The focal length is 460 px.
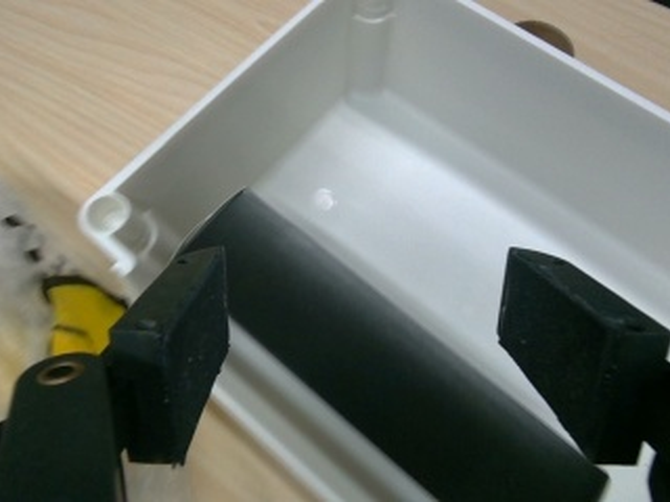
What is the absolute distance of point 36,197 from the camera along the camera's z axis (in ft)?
0.869

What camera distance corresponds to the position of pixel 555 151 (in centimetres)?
24.2

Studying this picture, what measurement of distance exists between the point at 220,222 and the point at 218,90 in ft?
0.188

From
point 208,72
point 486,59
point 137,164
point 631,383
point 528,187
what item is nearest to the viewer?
point 631,383

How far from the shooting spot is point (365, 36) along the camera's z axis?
254mm

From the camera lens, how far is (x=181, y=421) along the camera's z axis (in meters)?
0.070

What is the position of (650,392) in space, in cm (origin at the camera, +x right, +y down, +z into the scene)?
(4.7, 2.1, 6.9)

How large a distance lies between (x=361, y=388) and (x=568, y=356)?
111mm

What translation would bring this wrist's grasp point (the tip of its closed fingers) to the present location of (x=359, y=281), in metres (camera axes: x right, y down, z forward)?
(0.004, 0.007, 0.083)

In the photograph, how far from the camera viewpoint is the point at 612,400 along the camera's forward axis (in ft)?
0.228

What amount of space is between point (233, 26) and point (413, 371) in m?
0.266

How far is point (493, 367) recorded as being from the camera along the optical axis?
23.6cm

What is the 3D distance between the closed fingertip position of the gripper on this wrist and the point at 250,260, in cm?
9.3

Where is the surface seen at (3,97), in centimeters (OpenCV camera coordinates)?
(-21.6, -10.0, 29.0)

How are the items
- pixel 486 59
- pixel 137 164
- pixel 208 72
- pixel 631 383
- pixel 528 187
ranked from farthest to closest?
pixel 208 72, pixel 528 187, pixel 486 59, pixel 137 164, pixel 631 383

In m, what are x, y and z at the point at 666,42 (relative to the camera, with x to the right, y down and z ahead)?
(0.226, -0.142, 0.312)

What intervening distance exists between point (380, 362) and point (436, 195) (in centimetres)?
12.5

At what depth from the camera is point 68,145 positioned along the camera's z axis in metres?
0.278

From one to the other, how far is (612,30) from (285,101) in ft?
0.790

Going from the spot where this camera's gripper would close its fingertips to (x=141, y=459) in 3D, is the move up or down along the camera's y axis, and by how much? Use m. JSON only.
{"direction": "down", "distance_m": 0.025}

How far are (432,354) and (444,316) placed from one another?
0.065 meters

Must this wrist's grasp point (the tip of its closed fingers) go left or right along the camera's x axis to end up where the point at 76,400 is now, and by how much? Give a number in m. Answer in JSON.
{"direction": "left", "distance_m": 0.040}

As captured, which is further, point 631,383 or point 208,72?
point 208,72

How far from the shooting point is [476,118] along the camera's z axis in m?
0.261

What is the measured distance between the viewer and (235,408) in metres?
0.202

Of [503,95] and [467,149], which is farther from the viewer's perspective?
[467,149]

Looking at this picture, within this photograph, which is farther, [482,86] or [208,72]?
[208,72]
